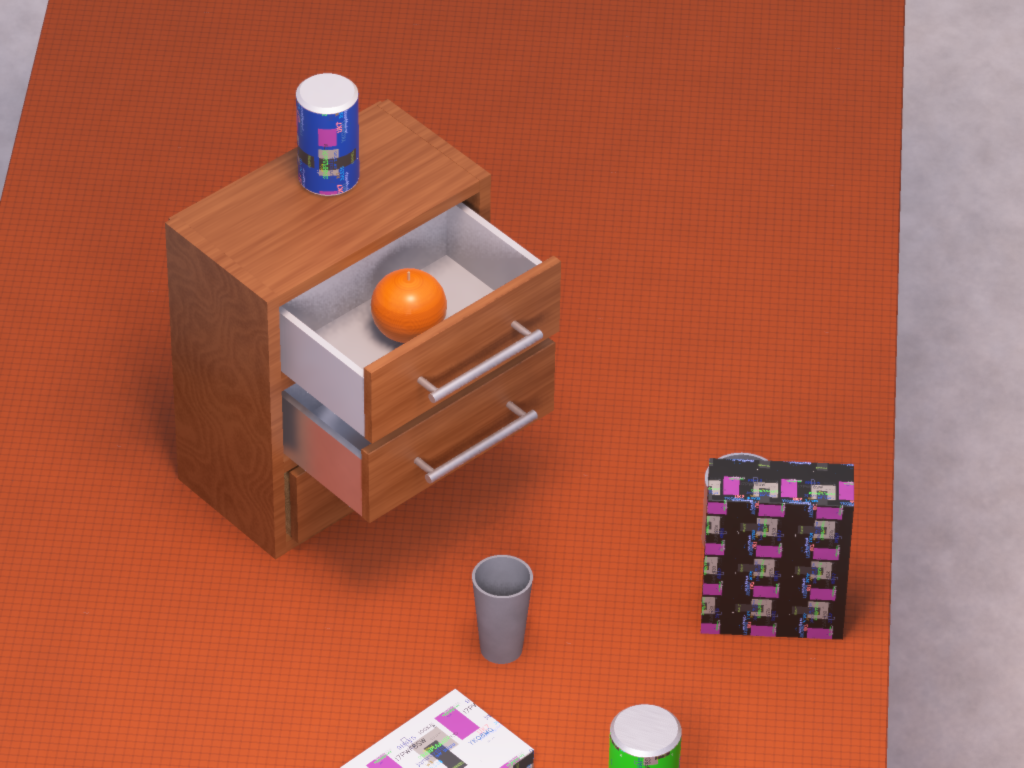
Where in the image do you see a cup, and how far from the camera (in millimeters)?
[502,606], 4978 millimeters

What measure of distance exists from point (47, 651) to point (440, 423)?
1.622ft

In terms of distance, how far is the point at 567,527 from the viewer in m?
5.21

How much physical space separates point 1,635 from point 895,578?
1461 millimetres

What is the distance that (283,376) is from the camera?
5.00 meters

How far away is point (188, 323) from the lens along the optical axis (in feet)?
16.61

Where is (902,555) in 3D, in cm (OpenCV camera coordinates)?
(51.0, 22.4, 611.9)

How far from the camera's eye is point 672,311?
17.947ft

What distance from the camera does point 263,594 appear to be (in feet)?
16.81

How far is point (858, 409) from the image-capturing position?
5.35 meters

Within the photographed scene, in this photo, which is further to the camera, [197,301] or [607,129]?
[607,129]

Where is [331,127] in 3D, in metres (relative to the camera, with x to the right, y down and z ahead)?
(-0.191, -0.272, 4.962)

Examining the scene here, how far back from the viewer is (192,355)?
16.696 ft

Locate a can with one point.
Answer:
(327, 134)

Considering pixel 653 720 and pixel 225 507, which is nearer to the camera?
pixel 653 720

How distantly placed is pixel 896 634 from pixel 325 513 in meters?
1.12

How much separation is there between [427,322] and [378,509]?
0.21 meters

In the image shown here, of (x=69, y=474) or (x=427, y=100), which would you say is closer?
(x=69, y=474)

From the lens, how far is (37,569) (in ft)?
16.89
